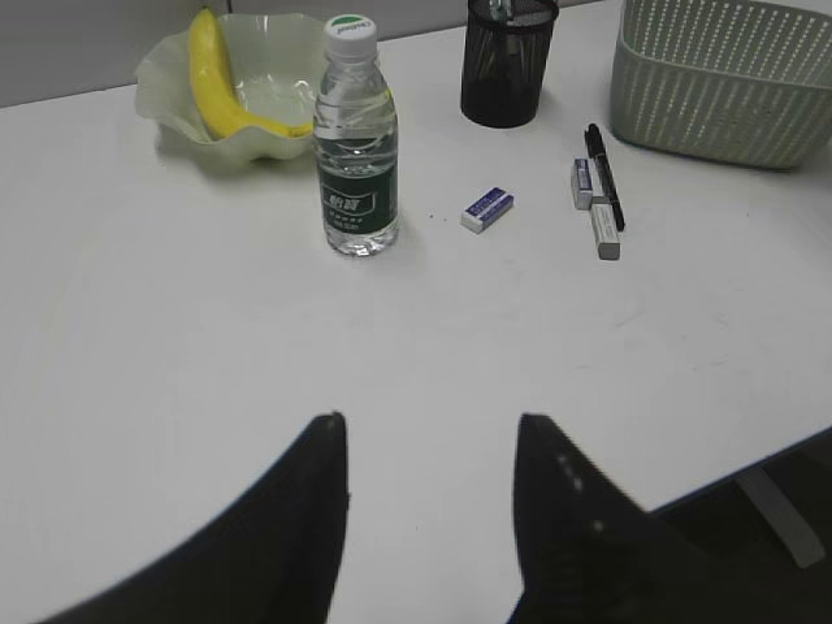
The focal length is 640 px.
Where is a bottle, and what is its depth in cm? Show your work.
Position in the image: (356, 143)
Edges: (313, 135), (398, 135)
Size in pixels = 398 - 313 = 85 px
Real size ≈ 5.6 cm
Distance from the camera = focal length * real size / size in pixels = 640 * 5.6 / 85 = 42.2 cm
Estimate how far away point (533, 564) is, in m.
0.104
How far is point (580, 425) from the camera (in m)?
0.398
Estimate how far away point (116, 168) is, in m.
0.555
